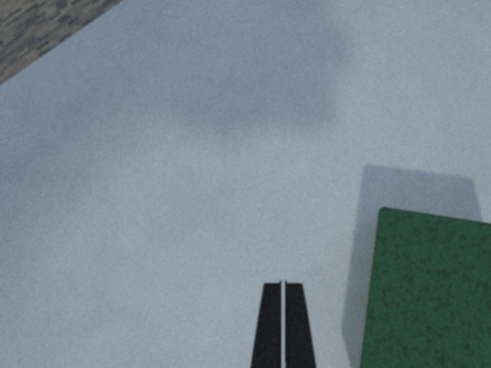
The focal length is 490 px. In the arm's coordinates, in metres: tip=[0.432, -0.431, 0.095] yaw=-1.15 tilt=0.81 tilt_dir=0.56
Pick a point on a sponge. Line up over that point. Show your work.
Sponge: pixel (431, 311)
Going straight down, the gripper lands at: (318, 303)
Error right in the picture ≈ 0.059 m
Error up in the picture ≈ -0.006 m
Picture right, in the arm's axes = (cos(yaw), sin(yaw)) = (cos(-1.15), sin(-1.15)) = (0.408, -0.913)
Picture up, in the arm's axes = (-sin(yaw), cos(yaw)) = (0.913, 0.408)
Move = error right * picture right + error up * picture up = 0.059 * (0.408, -0.913) + (-0.006) * (0.913, 0.408) = (0.019, -0.056) m
Goal = tip + move = (0.432, -0.431) + (0.019, -0.056) = (0.451, -0.487) m
Length of the move = sqrt(0.019^2 + (-0.056)^2) = 0.059 m
Lined up to begin with (within 0.02 m)? 0.059 >= 0.02, so no
